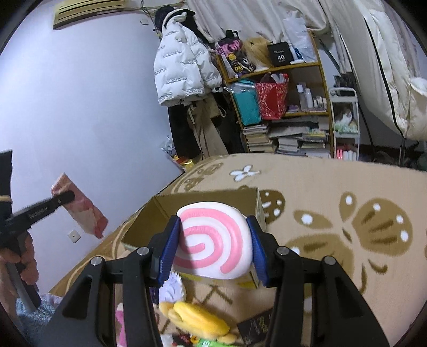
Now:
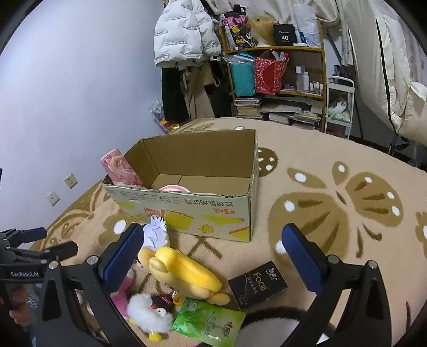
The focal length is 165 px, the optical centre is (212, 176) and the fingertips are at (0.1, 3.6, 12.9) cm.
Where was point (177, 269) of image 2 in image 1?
[190, 320]
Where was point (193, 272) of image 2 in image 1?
[204, 322]
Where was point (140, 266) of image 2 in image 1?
[161, 310]
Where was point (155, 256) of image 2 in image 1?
[173, 308]
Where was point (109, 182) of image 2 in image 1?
[127, 242]
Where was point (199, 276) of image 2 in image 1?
[209, 324]
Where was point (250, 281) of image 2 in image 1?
[254, 324]
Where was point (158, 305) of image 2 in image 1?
[178, 343]
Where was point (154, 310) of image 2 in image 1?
[174, 346]
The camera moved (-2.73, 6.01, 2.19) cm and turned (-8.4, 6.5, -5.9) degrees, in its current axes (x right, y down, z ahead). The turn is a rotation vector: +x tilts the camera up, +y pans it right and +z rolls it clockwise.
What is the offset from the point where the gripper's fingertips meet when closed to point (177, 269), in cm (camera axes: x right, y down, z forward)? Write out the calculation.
Match in image 1: (190, 320)
Lens distortion: too large to triangulate
Depth by eye ≈ 14.7 cm
Right of the camera ≈ -3.6 cm
Down from the camera ≈ 9.5 cm
From the fingertips = (right, down, depth) - fingertips = (-3.6, 9.5, 14.7) - (0.1, 3.6, 12.9) = (-3.7, 5.9, 1.8) cm
Between the fingers? no
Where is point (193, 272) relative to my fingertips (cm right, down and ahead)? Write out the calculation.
Match in image 1: (204, 322)
Lens distortion: too large to triangulate
Depth by eye ≈ 14.6 cm
Right of the camera ≈ -1.9 cm
Down from the camera ≈ 9.7 cm
From the fingertips = (right, down, depth) - fingertips = (-1.9, 9.7, 14.6) - (0.1, 3.6, 12.9) = (-2.0, 6.1, 1.7) cm
Between the fingers? no
